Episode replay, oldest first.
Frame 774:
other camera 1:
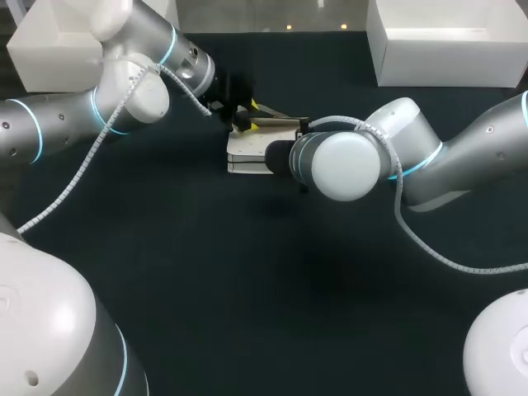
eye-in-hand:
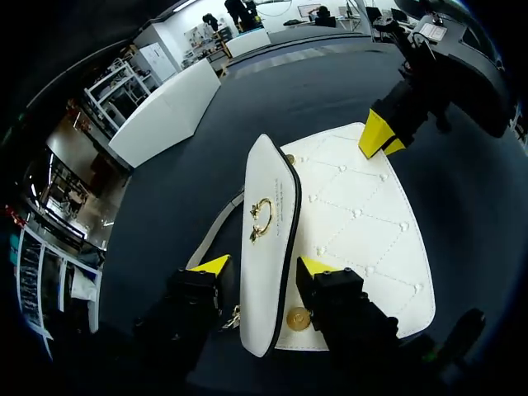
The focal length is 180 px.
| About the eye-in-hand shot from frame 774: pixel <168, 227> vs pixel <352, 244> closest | pixel <352, 244> |
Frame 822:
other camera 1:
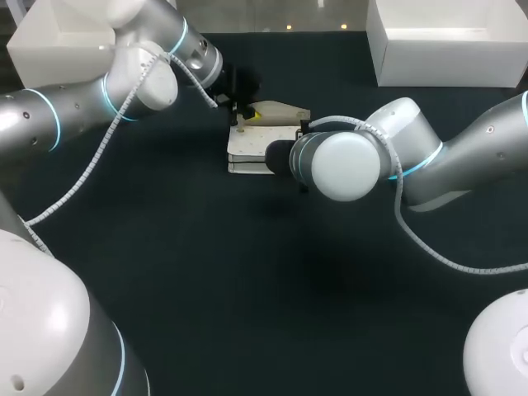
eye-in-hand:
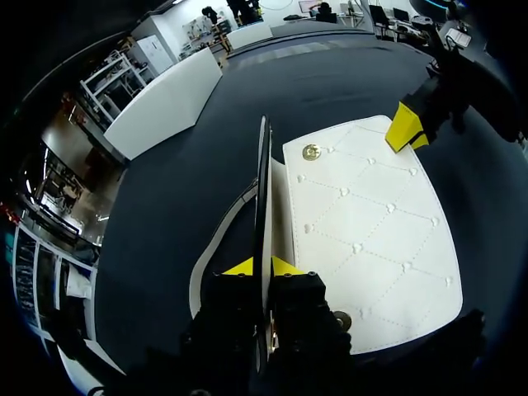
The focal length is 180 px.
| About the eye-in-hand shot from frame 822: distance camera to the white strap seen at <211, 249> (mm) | 200 |
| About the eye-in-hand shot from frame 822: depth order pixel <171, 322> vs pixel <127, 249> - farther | pixel <127, 249> |
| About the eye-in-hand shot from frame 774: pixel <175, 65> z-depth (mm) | 3325 |
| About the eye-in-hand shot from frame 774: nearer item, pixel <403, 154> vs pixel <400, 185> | pixel <400, 185> |
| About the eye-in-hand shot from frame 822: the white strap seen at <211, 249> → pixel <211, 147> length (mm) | 190 |
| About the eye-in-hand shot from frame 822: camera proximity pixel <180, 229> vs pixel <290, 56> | pixel <180, 229> |
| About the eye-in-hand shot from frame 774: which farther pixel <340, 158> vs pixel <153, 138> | pixel <153, 138> |
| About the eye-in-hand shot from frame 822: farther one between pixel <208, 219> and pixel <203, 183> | pixel <203, 183> |
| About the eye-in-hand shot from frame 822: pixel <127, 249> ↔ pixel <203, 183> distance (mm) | 217 |
